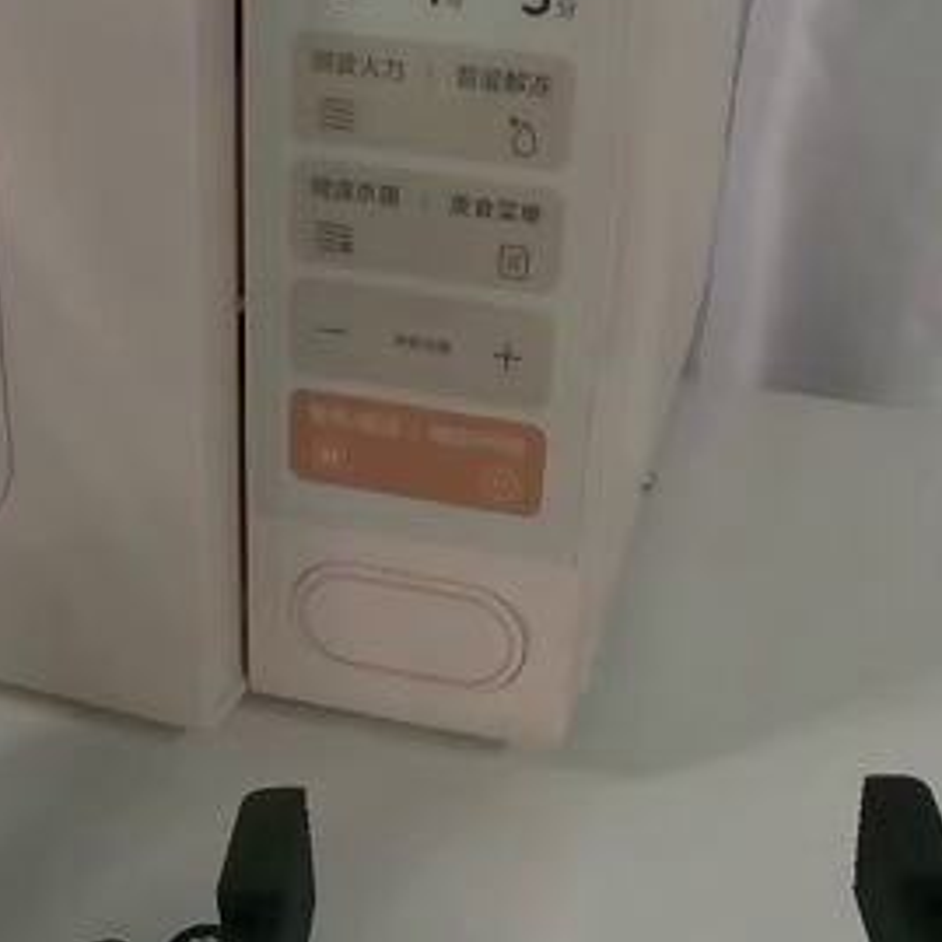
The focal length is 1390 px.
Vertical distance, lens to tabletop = 24 cm
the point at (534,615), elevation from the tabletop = 5 cm
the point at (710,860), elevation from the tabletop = 0 cm
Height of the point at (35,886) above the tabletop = 0 cm
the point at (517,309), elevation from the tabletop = 13 cm
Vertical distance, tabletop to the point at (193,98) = 16 cm
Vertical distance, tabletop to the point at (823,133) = 8 cm
